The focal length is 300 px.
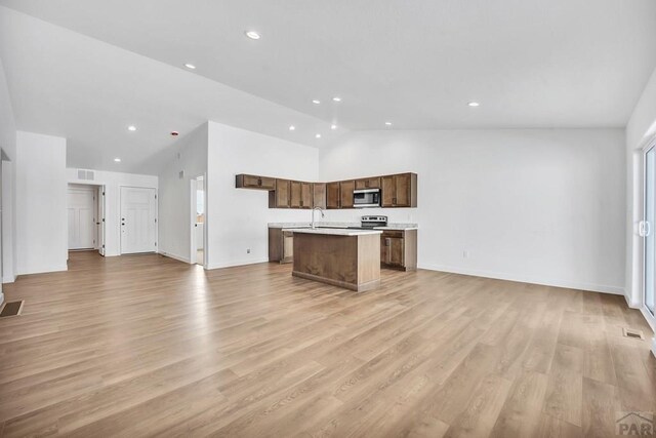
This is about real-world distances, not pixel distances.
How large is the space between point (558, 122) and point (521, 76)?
2039 millimetres

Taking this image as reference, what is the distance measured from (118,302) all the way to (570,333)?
538cm

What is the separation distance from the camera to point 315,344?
107 inches

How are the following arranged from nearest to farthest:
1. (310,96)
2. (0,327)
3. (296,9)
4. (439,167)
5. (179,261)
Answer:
(296,9) < (0,327) < (310,96) < (439,167) < (179,261)

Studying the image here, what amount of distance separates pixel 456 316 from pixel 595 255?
115 inches

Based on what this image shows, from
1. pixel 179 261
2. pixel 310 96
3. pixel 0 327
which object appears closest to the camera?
pixel 0 327

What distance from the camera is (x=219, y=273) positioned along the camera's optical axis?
5.97 m

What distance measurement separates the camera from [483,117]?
4715 mm

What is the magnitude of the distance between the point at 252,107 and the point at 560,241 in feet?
19.5

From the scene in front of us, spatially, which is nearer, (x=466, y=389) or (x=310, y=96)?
(x=466, y=389)

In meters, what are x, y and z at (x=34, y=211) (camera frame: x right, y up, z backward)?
(-5.79, 0.14, -5.87)

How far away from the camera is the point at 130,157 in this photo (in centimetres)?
769

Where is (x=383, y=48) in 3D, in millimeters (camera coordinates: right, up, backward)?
(543, 1653, -2893)

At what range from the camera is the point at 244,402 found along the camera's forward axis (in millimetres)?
1865

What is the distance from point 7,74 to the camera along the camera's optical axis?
4.18m

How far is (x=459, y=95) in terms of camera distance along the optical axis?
3.87m

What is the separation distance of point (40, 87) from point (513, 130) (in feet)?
25.7

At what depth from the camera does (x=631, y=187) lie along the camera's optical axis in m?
3.95

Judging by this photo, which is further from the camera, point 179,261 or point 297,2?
point 179,261

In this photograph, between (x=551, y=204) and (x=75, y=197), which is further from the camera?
(x=75, y=197)

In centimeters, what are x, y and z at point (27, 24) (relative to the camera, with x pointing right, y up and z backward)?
(-346, 224, -343)

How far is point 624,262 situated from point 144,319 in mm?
6541

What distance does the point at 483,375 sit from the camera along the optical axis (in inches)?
87.0
